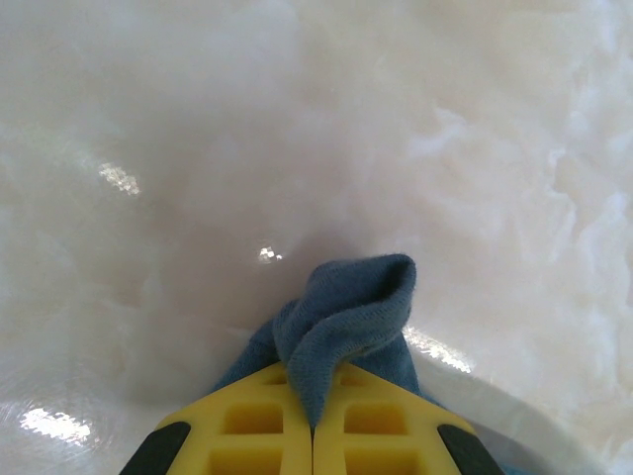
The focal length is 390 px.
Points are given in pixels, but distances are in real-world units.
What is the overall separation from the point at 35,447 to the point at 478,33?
0.145 meters

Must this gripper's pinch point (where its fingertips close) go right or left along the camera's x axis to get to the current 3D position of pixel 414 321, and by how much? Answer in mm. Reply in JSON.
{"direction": "right", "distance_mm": 28}

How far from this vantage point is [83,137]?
0.080m

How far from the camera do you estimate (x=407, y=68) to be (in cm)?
9.5

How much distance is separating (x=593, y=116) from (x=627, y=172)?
0.85 inches

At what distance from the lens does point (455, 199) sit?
0.103m

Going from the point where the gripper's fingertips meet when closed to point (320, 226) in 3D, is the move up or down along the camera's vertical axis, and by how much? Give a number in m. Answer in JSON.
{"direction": "up", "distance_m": 0.038}

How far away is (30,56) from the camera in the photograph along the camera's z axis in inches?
3.00

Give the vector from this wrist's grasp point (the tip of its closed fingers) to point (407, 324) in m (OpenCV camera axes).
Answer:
(0.026, -0.012, 0.011)

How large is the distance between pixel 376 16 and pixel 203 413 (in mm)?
93

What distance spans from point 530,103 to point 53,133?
0.116 m

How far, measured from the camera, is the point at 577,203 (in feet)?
0.370

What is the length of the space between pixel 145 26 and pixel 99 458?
9.7 cm

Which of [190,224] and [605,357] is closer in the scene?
[190,224]

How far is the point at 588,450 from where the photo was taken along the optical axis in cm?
12.8

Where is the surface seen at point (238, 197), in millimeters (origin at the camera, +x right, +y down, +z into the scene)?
(-16, -10, 90)

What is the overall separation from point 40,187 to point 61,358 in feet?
0.123

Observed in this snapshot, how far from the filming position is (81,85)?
79 millimetres

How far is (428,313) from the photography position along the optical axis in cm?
10.6

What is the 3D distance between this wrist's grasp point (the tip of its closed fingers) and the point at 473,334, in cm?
4.9

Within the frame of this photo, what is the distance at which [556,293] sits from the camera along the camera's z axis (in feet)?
0.379

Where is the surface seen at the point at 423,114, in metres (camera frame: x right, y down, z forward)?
(0.029, -0.032, 0.098)

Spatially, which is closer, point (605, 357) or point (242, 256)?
point (242, 256)

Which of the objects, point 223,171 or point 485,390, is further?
point 485,390

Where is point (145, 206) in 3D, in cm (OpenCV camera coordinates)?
(-3.6, -0.8, 8.5)
